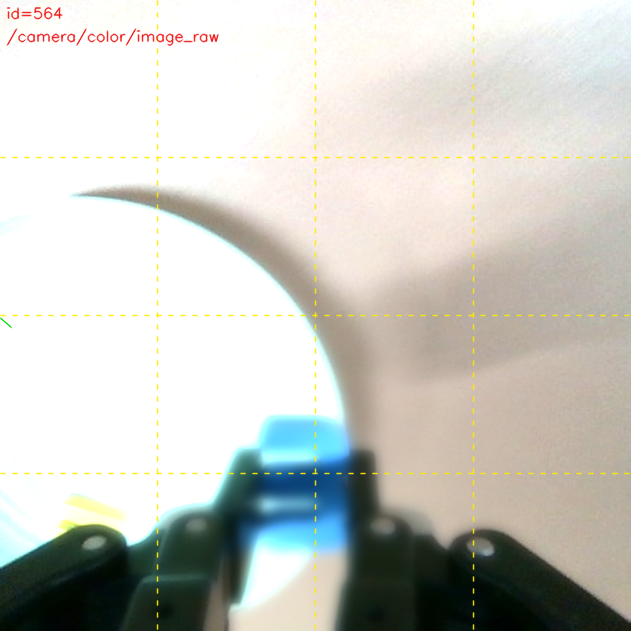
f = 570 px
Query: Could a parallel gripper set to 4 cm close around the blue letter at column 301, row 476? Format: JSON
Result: {"result": true}
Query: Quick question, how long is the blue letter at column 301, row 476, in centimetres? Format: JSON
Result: {"result_cm": 3.5}
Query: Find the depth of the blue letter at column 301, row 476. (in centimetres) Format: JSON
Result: {"result_cm": 14.6}
